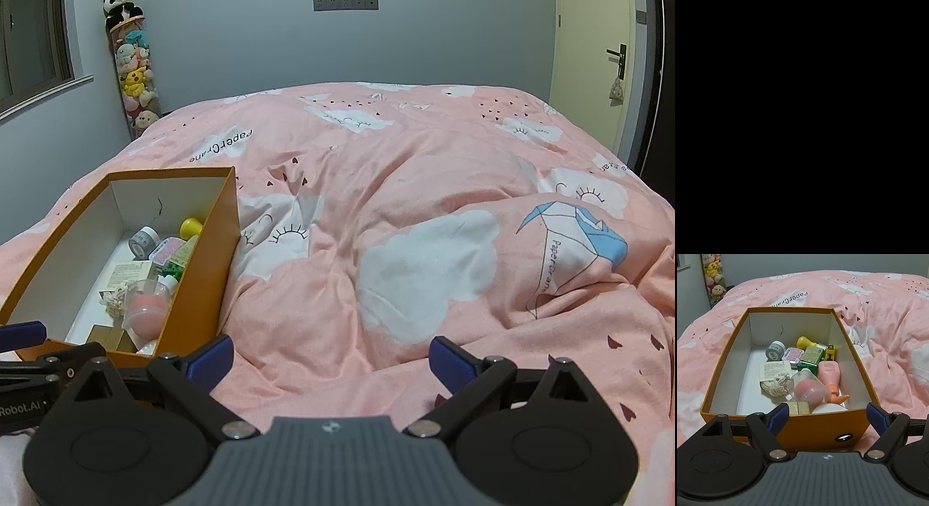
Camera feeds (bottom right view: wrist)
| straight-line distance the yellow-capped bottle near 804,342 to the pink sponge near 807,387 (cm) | 16.2 |
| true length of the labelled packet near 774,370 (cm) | 6.8 |
